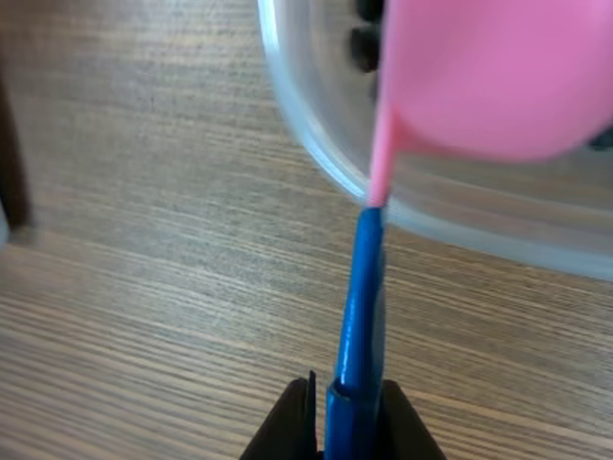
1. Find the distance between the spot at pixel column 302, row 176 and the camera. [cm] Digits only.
18
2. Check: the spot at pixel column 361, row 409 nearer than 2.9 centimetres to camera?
No.
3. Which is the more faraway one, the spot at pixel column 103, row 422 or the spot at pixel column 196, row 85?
spot at pixel column 103, row 422
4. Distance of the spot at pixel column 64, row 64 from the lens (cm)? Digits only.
20
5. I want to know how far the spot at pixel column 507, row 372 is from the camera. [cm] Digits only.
18
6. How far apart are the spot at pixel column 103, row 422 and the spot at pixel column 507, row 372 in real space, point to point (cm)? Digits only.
23
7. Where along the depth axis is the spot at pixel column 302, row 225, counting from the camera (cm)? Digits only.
19
